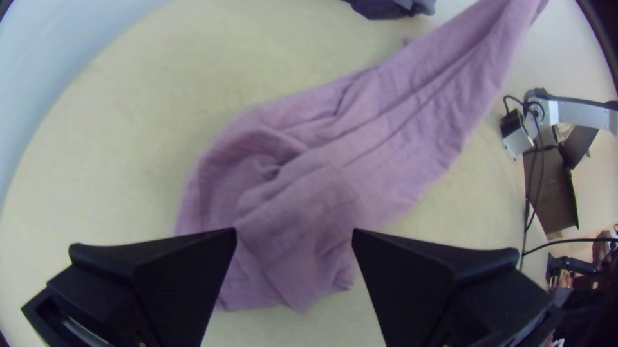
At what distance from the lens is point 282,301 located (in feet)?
0.466

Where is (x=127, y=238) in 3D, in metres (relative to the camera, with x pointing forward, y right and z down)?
(0.143, -0.138, 0.051)

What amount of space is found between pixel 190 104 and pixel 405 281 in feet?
0.716

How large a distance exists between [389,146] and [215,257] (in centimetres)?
15.5

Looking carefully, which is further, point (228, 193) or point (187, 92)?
point (187, 92)

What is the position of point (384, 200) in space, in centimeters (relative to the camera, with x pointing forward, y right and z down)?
(16.3, 7.1, 1.7)

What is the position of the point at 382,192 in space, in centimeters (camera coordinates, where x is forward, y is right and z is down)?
(16.3, 6.9, 1.1)

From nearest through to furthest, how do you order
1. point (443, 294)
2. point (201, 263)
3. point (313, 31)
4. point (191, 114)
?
point (443, 294) → point (201, 263) → point (191, 114) → point (313, 31)

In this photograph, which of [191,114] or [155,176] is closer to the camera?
[155,176]

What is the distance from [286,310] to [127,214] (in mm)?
153

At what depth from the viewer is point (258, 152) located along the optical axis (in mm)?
173

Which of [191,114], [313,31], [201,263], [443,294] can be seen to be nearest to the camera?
[443,294]

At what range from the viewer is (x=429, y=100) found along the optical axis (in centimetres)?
17.4

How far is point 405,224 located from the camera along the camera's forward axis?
7.41 inches

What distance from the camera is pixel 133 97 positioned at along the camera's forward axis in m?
0.185

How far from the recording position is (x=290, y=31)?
0.831ft

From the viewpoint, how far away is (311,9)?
0.285 m

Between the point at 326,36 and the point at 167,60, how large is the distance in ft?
0.697

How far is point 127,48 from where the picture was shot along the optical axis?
8.18 inches

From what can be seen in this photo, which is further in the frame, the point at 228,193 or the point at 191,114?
the point at 191,114

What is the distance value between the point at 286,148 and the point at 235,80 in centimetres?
10.6

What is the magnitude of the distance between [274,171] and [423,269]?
0.421ft

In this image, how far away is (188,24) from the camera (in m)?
0.235
